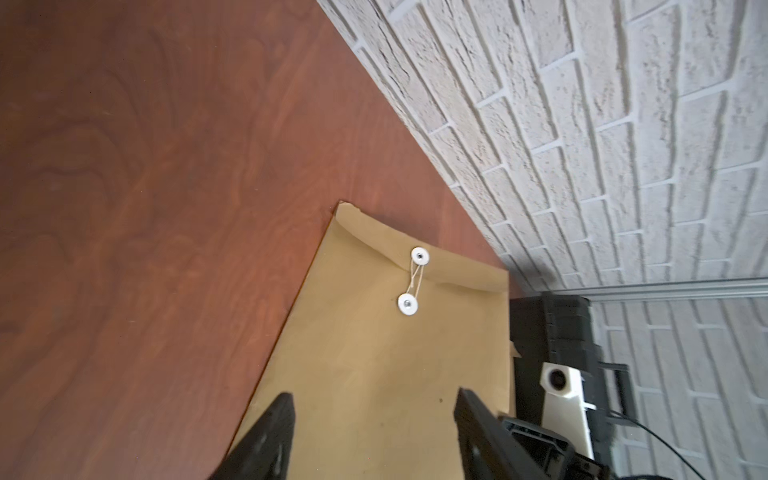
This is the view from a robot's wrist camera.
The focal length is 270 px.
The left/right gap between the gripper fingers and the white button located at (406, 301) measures 0.033 metres right.
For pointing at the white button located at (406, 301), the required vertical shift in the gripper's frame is down.
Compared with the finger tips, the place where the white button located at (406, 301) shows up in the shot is higher.
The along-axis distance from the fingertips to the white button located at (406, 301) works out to 0.192 metres.
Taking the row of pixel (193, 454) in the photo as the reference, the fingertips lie above it.
